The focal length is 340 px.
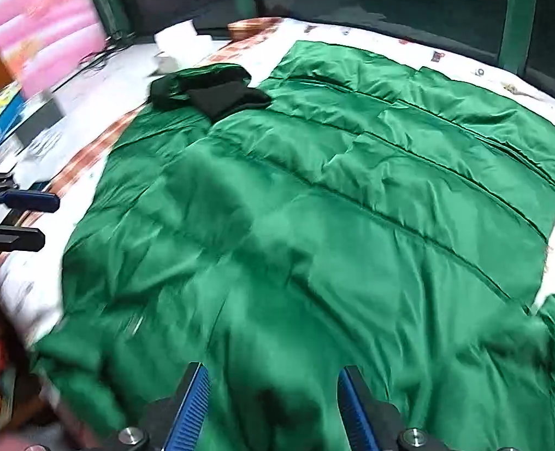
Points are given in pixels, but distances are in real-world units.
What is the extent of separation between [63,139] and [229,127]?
0.501 metres

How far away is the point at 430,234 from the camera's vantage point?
233 mm

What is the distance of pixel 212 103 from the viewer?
0.409 metres

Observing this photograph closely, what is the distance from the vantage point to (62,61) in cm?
87.9

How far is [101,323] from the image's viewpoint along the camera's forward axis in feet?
0.703

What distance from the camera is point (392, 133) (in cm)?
32.8

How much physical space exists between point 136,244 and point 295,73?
1.166ft

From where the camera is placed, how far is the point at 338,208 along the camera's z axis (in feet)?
0.879

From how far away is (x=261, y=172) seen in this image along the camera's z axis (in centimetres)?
30.8

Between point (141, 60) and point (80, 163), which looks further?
point (141, 60)

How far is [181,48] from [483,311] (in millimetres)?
781

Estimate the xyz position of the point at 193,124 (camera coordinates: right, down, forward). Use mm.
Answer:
(-103, -128, 399)

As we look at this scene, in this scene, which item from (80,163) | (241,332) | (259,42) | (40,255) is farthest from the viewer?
(259,42)

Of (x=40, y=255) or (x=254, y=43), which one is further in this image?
(x=254, y=43)

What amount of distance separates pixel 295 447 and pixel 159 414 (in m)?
0.100

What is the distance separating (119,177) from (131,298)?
17.5 centimetres

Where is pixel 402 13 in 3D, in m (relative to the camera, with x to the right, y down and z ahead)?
(0.238, -0.422, 0.529)

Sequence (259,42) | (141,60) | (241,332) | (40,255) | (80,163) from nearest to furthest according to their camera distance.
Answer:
1. (241,332)
2. (40,255)
3. (80,163)
4. (259,42)
5. (141,60)

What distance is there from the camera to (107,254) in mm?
252

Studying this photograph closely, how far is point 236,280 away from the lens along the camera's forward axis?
0.229m

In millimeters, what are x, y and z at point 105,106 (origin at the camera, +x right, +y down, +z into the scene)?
(-395, -295, 688)

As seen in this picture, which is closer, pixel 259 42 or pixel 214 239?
pixel 214 239

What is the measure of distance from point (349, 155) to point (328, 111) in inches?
3.79
